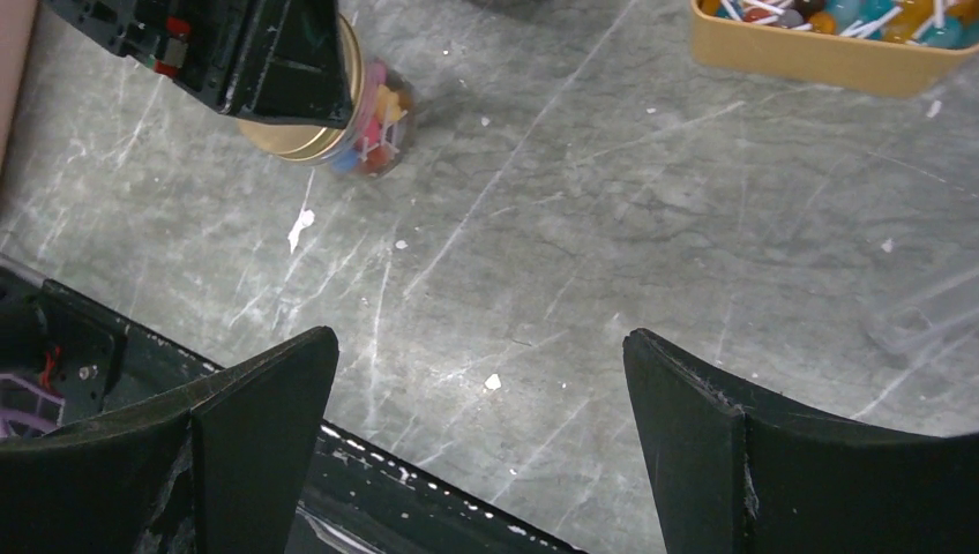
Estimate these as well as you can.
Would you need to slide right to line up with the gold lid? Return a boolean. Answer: false
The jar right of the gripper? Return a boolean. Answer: false
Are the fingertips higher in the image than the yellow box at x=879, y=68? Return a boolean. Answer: false
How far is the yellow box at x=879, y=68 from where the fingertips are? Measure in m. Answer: 0.217
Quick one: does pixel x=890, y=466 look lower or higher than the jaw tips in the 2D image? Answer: lower
